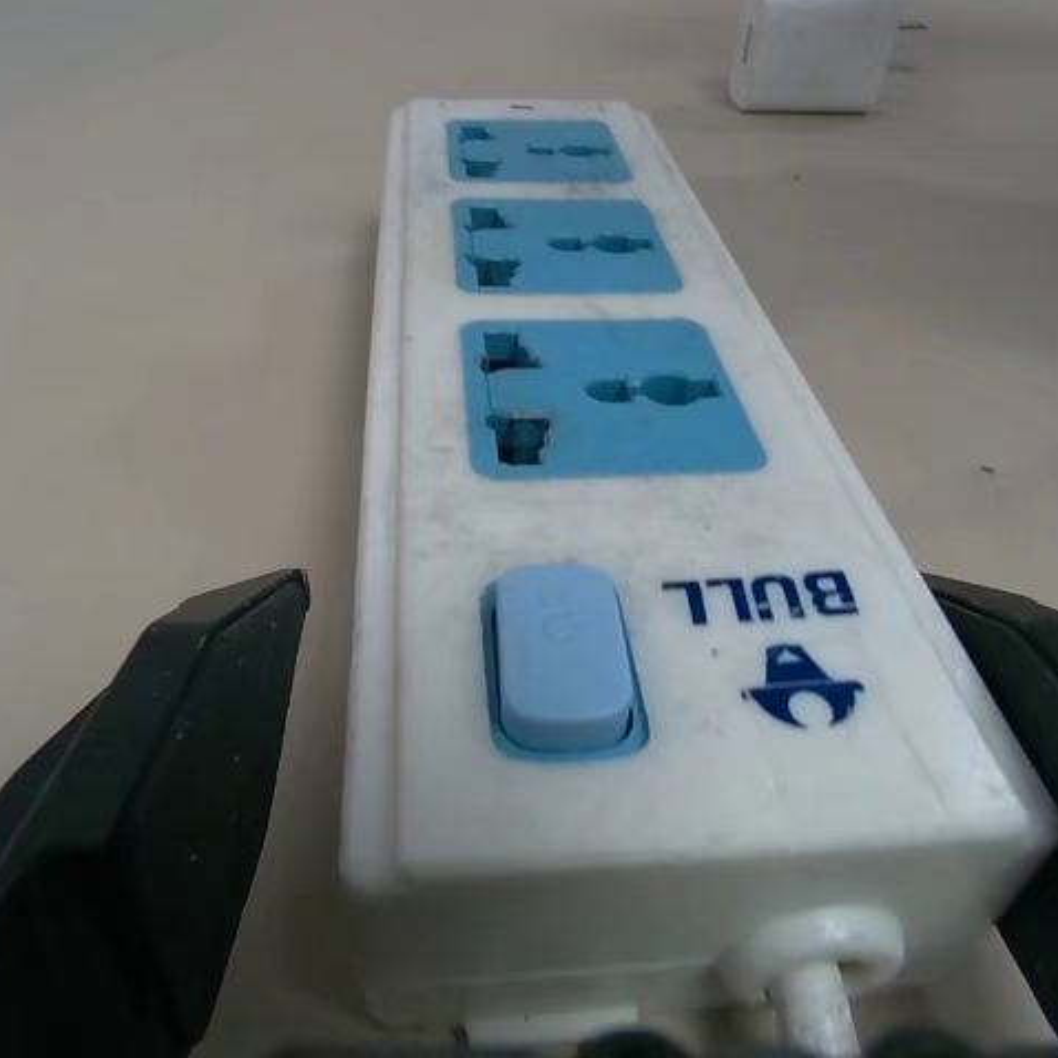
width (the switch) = 1.1 cm
